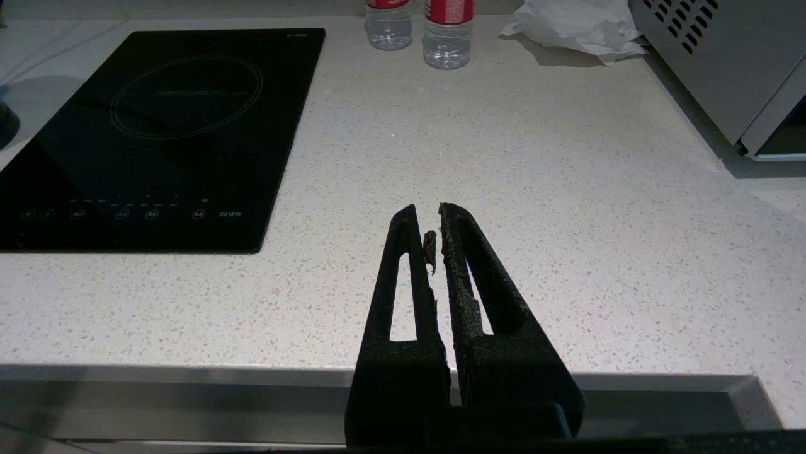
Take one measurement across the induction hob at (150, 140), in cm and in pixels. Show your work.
Real span ≈ 29.7 cm
Edge pixels: (31, 140), (292, 140)
Apparent span = 292 - 31 = 261 px
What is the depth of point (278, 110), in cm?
48.2
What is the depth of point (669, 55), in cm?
48.9
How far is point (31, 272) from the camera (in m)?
0.346
